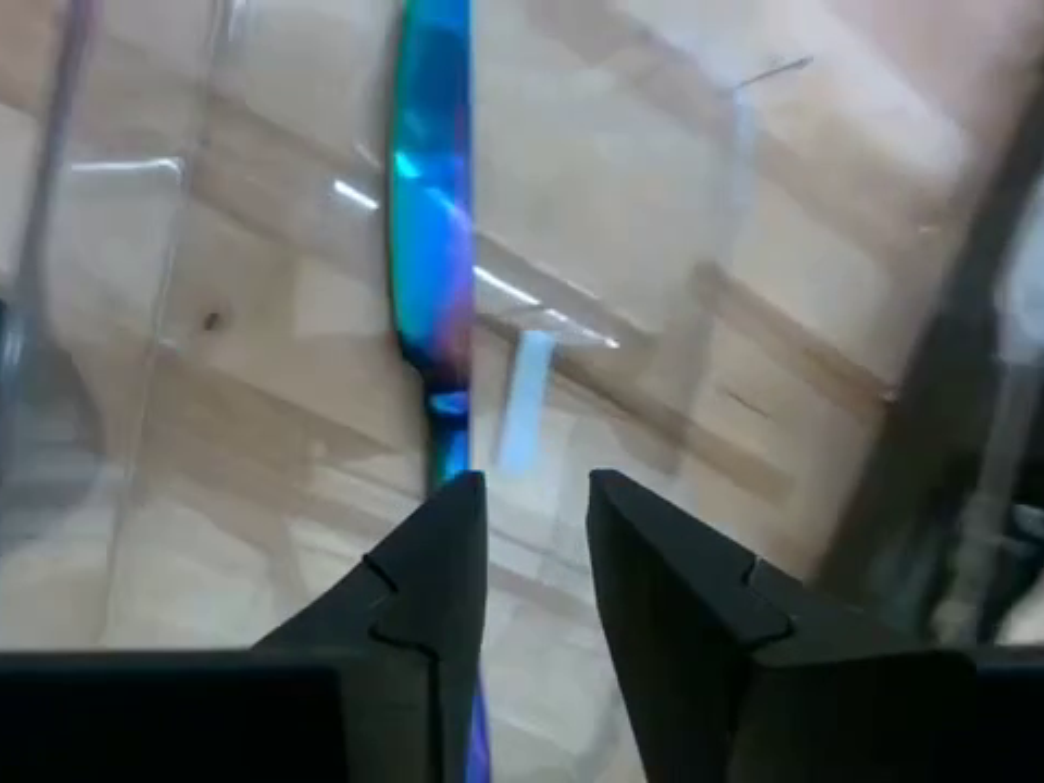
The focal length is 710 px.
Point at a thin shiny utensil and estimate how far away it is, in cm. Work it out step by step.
Pixel: (429, 140)
Edges: (390, 245), (473, 245)
Size in pixels = 473 - 390 = 83 px
True size ≈ 2.1 cm
Depth = focal length * true size / size in pixels = 710 * 2.1 / 83 = 18.0 cm
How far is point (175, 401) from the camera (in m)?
0.164
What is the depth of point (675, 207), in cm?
20.6
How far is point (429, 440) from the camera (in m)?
0.188
